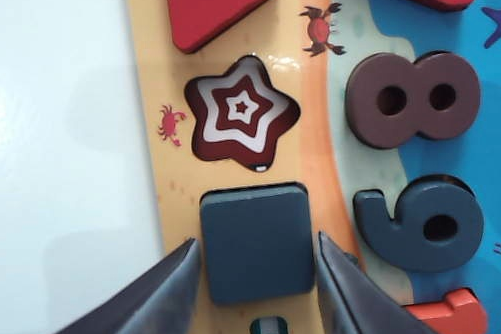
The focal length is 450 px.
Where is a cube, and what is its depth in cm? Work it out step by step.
Location: (257, 243)
Endpoints: (251, 187), (263, 299)
Apparent span = sqrt((263 - 251)^2 + (299 - 187)^2) = 113 px
Actual span ≈ 3.2 cm
Distance from the camera = focal length * actual span / apparent span = 450 * 3.2 / 113 = 12.7 cm
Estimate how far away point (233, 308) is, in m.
0.148
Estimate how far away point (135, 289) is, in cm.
9.4
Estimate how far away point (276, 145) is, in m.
0.139
